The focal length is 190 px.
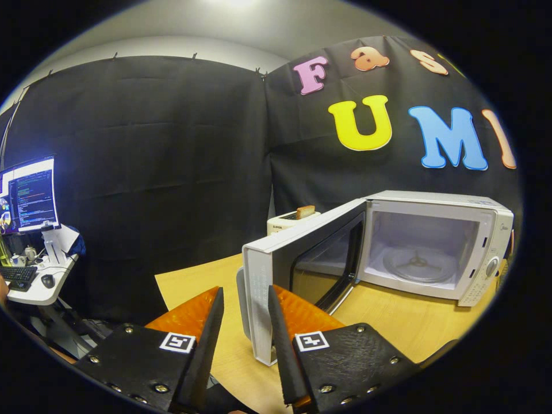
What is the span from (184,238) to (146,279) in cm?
36.6

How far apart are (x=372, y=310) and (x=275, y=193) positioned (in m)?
1.006

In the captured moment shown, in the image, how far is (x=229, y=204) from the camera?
106.6 cm

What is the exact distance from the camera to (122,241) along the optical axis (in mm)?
696

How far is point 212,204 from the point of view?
1.003 m

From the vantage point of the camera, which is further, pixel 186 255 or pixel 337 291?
pixel 186 255

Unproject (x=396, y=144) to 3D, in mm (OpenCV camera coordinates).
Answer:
(525, -306, 639)

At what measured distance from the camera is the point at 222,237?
1062 millimetres

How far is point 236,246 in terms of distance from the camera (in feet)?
3.677

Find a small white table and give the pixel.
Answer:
(45, 287)

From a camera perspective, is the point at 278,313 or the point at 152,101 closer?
the point at 278,313

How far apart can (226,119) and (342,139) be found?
0.675 metres

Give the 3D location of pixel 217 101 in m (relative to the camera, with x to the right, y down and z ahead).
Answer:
(-0.327, -0.748, 0.940)

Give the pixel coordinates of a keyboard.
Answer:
(15,275)

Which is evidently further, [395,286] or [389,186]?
[389,186]

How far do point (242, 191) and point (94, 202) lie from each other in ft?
2.777

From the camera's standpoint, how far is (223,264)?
1.981ft

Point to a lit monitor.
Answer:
(25, 195)

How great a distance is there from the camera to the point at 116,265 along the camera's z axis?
0.670 metres

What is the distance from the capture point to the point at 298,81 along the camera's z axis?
95.7cm
